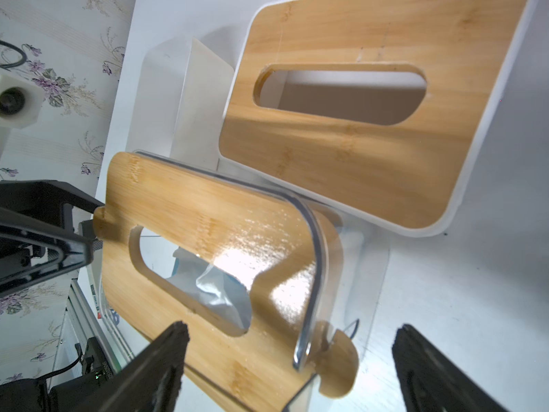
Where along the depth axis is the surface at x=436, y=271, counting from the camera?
About 14.0 cm.
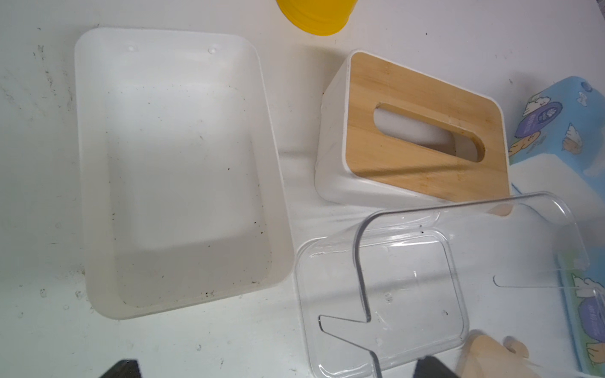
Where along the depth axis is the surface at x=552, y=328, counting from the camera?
About 33.1 cm.
